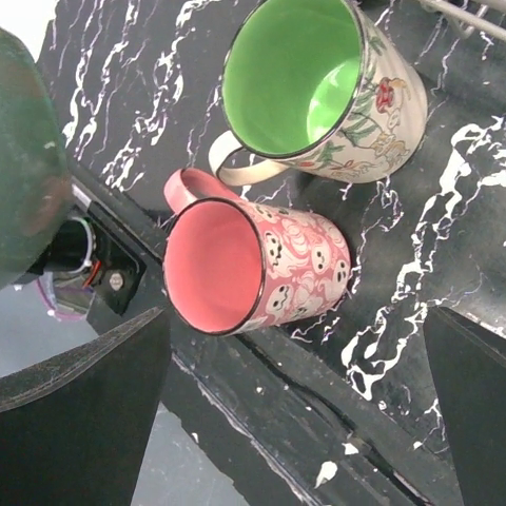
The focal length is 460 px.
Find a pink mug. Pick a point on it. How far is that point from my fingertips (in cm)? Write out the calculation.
Where the fingertips would meet: pixel (298, 316), depth: about 14.9 cm
Pink mug: pixel (255, 257), depth: about 28.3 cm
Ahead = object depth - fingertip depth = 28.3 - 14.9 = 13.4 cm
Right of the fingertips: about -2.8 cm
Down from the fingertips: about -1.9 cm
Total distance = sqrt(ahead^2 + right^2 + down^2) = sqrt(13.4^2 + (-2.8)^2 + (-1.9)^2) = 13.8 cm
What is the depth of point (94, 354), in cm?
10.0
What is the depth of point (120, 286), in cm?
50.6
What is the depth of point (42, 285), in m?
0.598
